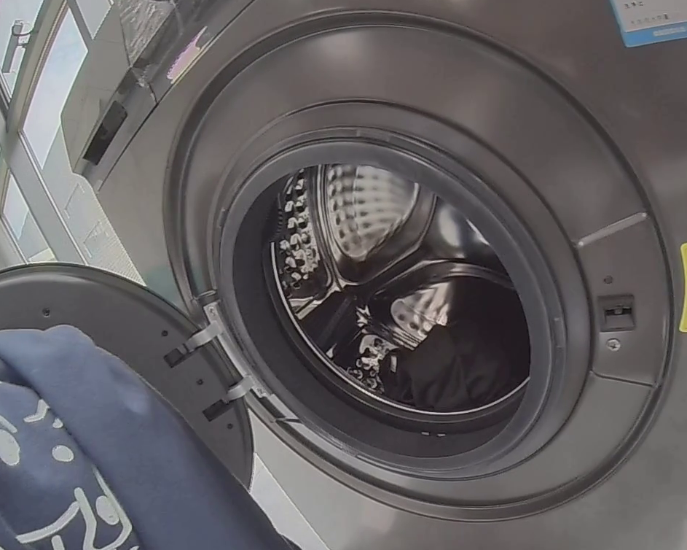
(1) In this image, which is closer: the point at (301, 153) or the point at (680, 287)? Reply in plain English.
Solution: The nearer one is the point at (680, 287).
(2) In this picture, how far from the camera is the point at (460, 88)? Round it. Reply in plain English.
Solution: Its depth is about 19 centimetres.
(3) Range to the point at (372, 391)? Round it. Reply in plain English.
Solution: Roughly 45 centimetres.
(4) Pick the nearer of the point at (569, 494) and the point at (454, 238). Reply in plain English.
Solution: The point at (569, 494) is the nearer one.
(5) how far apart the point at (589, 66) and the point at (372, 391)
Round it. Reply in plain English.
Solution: Somewhere around 39 centimetres.
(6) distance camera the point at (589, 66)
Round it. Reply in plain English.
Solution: It's roughly 15 centimetres from the lens.
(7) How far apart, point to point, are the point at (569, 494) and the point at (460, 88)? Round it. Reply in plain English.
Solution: They're about 31 centimetres apart.
